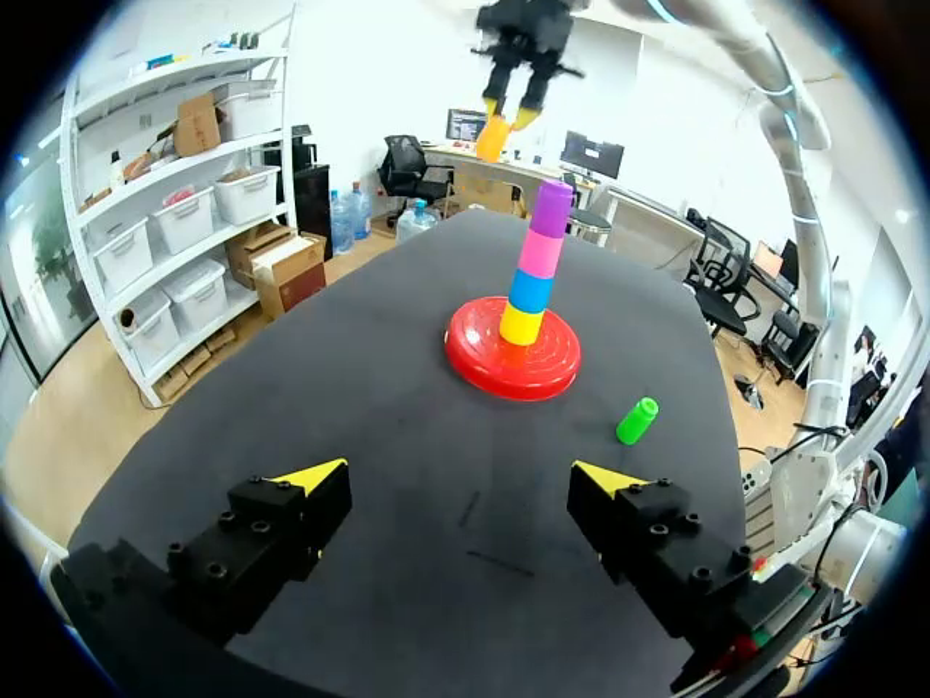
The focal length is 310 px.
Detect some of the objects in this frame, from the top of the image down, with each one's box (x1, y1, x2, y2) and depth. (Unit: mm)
black office chair: [378, 135, 453, 227], 2205 mm
white plastic bin: [214, 166, 280, 224], 1007 mm
black office chair: [562, 173, 612, 236], 1587 mm
black office chair: [684, 218, 761, 337], 1737 mm
cardboard box: [225, 221, 294, 289], 1239 mm
cardboard box: [253, 233, 326, 318], 1301 mm
red round plate: [445, 297, 581, 401], 349 mm
green plastic cup: [616, 397, 660, 445], 279 mm

